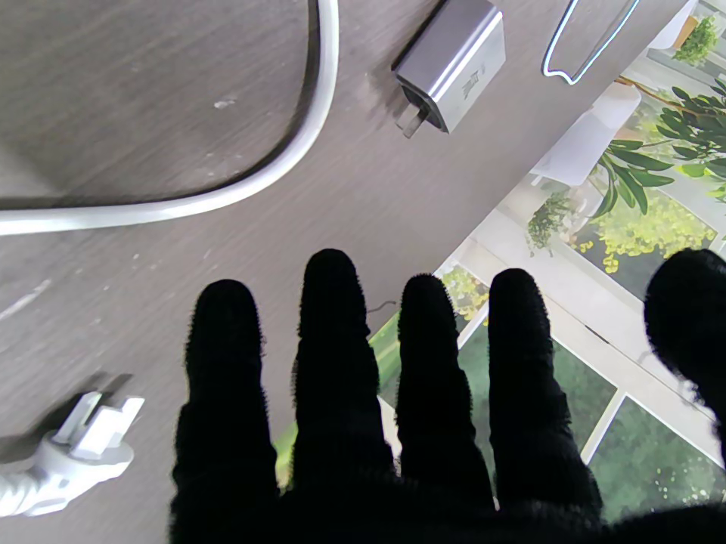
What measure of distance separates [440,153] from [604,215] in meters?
0.442

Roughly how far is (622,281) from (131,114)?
0.646m

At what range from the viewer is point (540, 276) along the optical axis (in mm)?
577

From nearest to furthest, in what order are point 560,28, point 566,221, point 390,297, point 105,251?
point 105,251
point 560,28
point 390,297
point 566,221

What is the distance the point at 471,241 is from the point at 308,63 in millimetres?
470

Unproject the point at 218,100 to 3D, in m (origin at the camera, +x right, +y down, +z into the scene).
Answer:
(-0.048, -0.058, 0.145)

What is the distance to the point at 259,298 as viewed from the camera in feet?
0.824

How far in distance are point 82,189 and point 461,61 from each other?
0.164 meters

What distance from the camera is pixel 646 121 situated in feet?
2.273

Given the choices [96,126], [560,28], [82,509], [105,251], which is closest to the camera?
[96,126]

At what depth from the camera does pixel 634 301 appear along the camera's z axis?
0.569 m

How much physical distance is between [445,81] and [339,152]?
63mm

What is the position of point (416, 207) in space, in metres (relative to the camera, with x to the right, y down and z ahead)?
(0.048, -0.056, 0.356)

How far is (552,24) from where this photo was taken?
0.319 m

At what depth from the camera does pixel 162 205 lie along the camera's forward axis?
5.82 inches

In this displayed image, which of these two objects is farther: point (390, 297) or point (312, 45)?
point (390, 297)

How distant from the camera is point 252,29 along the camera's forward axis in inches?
5.34

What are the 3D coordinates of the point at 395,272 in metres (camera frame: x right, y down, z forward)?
(0.036, 0.000, 0.434)

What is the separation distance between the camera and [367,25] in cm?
17.2

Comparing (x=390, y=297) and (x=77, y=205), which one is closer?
(x=77, y=205)

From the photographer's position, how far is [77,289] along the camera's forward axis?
0.154 m

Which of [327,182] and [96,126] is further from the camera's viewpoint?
[327,182]

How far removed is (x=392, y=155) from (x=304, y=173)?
0.252 ft
